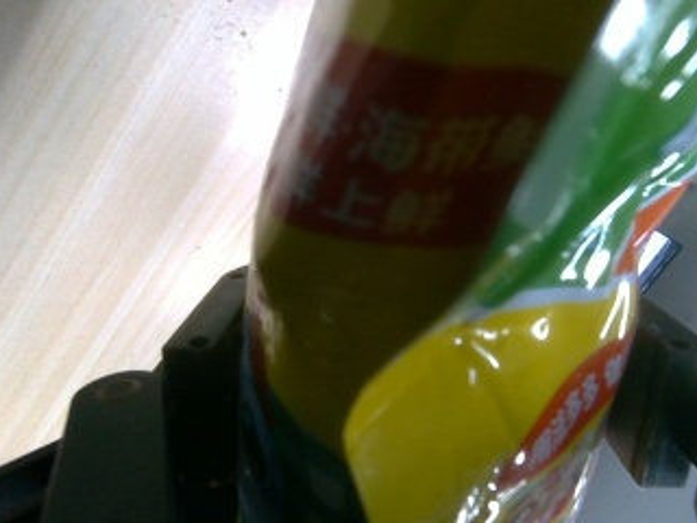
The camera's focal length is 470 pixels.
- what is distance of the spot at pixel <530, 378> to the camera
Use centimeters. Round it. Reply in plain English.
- It's roughly 6 cm from the lens.
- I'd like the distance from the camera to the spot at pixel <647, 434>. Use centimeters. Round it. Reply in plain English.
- It's 8 cm away.
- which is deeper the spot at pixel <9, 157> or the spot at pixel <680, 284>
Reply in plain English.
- The spot at pixel <680, 284>, by depth.
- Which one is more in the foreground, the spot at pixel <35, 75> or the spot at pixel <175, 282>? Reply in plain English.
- Should be the spot at pixel <35, 75>.
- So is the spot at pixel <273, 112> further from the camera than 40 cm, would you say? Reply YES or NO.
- NO
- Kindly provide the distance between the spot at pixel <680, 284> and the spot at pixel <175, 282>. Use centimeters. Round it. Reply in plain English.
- They're about 399 cm apart.
